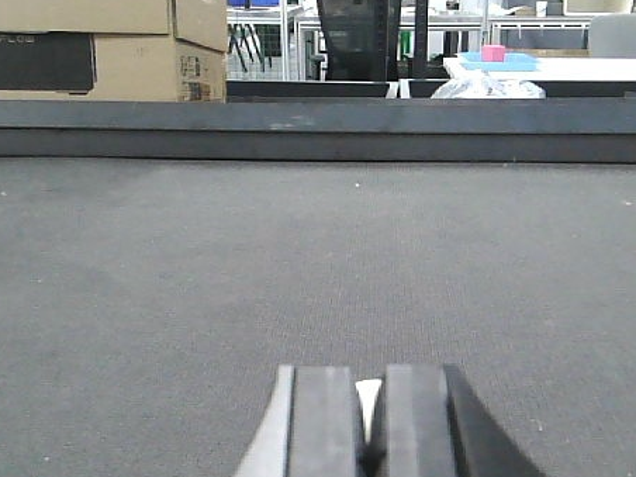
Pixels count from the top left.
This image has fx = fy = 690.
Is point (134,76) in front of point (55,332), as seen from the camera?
no
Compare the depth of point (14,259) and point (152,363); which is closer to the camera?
point (152,363)
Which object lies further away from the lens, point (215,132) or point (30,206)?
point (215,132)
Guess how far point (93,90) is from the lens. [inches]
41.8
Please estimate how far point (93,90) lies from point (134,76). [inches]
2.6
